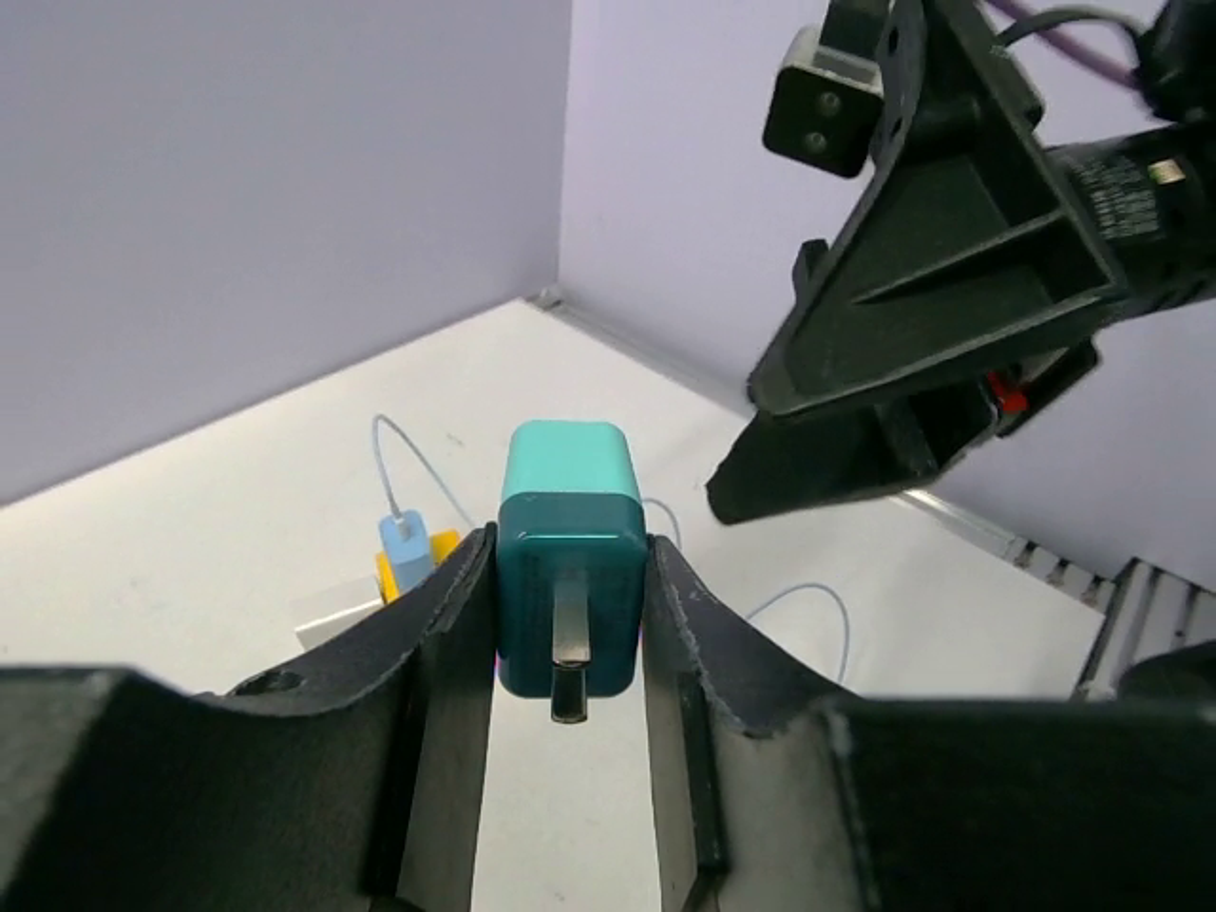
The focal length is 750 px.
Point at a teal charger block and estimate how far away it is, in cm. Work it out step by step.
Location: (572, 517)
Endpoints: (496, 559), (646, 559)
Span in the image = 646 - 496 = 150 px
Real span ≈ 2.6 cm
Distance = focal length · real span / span in the image = 750 · 2.6 / 150 = 13.0 cm
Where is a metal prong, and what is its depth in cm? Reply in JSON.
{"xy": [572, 637], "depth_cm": 9.1}
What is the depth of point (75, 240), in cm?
52.8
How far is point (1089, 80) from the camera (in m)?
0.530
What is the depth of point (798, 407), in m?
0.164
